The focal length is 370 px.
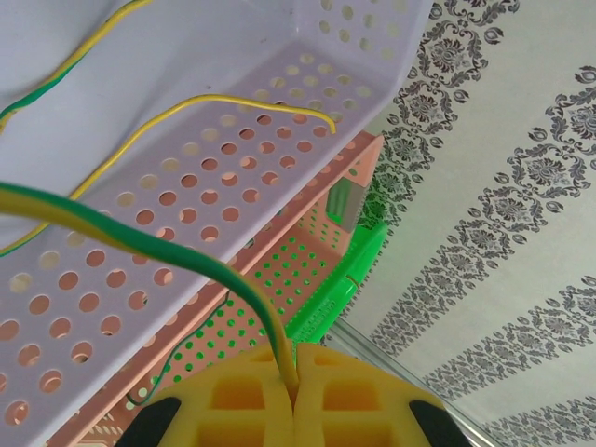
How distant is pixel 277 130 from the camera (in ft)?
0.692

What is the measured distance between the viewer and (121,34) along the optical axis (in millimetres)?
156

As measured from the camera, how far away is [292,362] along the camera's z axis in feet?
0.235

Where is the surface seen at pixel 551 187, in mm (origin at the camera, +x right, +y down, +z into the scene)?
(254, -38, 353)

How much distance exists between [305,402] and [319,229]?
351 mm

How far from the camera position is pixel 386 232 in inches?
20.02

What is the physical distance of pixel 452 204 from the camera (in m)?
0.443

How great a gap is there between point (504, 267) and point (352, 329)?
1.447 feet

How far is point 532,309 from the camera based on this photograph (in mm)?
464

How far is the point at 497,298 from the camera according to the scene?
1.607 feet

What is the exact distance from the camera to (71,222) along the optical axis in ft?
0.156

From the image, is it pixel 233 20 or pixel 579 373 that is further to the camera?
pixel 579 373

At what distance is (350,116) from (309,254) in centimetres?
23.7

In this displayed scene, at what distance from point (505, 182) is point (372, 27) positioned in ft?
0.828

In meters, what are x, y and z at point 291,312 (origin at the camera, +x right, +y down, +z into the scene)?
(-0.001, 0.093, 0.398)

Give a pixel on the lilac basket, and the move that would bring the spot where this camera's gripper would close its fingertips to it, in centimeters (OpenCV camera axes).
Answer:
(185, 177), offset (-5.7, -6.0, 10.1)

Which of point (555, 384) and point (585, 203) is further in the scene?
point (555, 384)

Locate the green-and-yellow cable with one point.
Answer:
[196, 263]

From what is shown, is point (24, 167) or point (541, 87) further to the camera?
point (541, 87)
